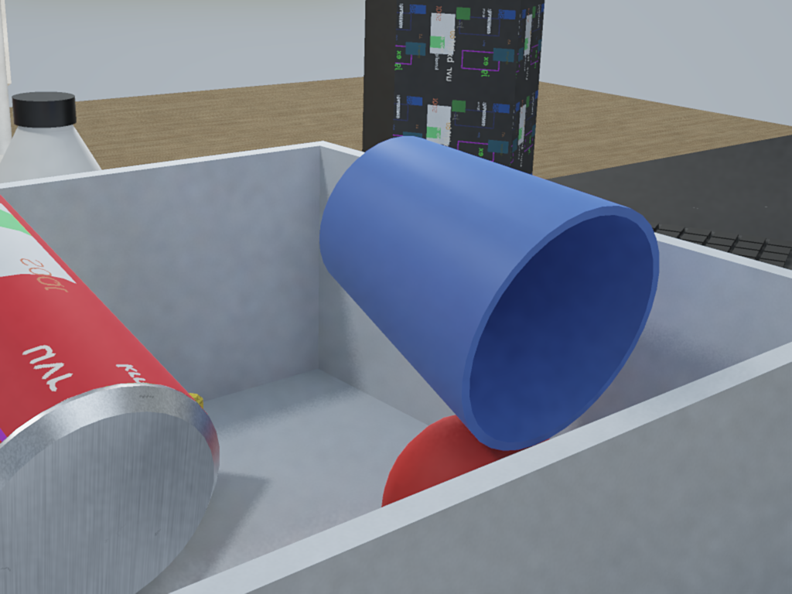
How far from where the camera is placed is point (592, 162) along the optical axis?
4.165m

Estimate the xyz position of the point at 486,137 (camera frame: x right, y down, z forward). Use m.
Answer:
(0.052, -0.092, 0.647)

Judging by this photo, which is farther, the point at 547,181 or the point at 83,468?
the point at 547,181

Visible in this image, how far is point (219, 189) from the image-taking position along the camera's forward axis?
51.2cm

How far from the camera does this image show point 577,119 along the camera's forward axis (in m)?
5.037

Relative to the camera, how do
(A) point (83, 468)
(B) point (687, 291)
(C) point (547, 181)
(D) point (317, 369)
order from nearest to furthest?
1. (A) point (83, 468)
2. (C) point (547, 181)
3. (B) point (687, 291)
4. (D) point (317, 369)

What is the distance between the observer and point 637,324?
37.1 centimetres

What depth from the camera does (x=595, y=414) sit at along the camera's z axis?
441 millimetres

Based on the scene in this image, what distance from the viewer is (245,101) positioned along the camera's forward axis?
17.122 feet

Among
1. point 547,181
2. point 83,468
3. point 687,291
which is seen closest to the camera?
point 83,468

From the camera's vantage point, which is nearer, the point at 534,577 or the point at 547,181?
the point at 534,577

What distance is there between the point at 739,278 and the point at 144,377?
21.9cm

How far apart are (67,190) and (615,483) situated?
0.959 feet

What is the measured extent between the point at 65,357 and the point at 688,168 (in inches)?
36.71

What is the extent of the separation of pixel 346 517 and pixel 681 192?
643 mm

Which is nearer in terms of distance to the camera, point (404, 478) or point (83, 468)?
point (83, 468)

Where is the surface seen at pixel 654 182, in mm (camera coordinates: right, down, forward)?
(237, -105, 1029)

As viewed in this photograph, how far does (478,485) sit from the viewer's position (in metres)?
0.226

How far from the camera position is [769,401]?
0.293 metres

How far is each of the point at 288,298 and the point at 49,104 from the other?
14.8 cm

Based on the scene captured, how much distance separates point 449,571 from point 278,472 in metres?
0.259

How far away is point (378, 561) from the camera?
20.9 cm

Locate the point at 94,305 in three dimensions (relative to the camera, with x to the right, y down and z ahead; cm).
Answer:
(-7.2, 0.2, 26.9)
